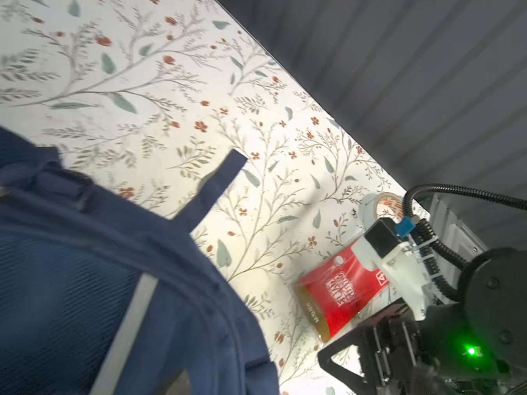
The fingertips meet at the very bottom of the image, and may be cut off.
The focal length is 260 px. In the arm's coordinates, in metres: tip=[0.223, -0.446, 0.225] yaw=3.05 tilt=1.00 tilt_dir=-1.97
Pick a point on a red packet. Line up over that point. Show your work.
Red packet: pixel (338, 297)
Going straight down, the gripper lands at: (231, 376)
Gap right in the image ≈ 0.153 m
Gap up in the image ≈ 0.083 m
Image right, in the arm's axes = (cos(yaw), sin(yaw)) = (cos(3.05), sin(3.05)) = (-0.996, 0.091)
Image up, in the arm's axes = (-sin(yaw), cos(yaw)) = (-0.091, -0.996)
Move = gap right × image right + gap up × image up = 0.153 × (-0.996, 0.091) + 0.083 × (-0.091, -0.996) = (-0.160, -0.069) m
Target = tip + move = (0.223, -0.446) + (-0.160, -0.069) = (0.063, -0.515) m
Length of the move = √((-0.160)² + (-0.069)²) = 0.174 m
Lined up before the move (within 0.02 m)? 0.174 ≥ 0.02, so no
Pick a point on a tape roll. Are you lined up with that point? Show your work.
Tape roll: pixel (382, 203)
Going straight down, the gripper lands at: (231, 376)
Gap right in the image ≈ 0.241 m
Gap up in the image ≈ 0.232 m
Image right, in the arm's axes = (cos(yaw), sin(yaw)) = (cos(3.05), sin(3.05)) = (-0.996, 0.091)
Image up, in the arm's axes = (-sin(yaw), cos(yaw)) = (-0.091, -0.996)
Move = gap right × image right + gap up × image up = 0.241 × (-0.996, 0.091) + 0.232 × (-0.091, -0.996) = (-0.261, -0.209) m
Target = tip + move = (0.223, -0.446) + (-0.261, -0.209) = (-0.038, -0.655) m
Length of the move = √((-0.261)² + (-0.209)²) = 0.334 m
Lined up (within 0.02 m)? 0.334 ≥ 0.02, so no
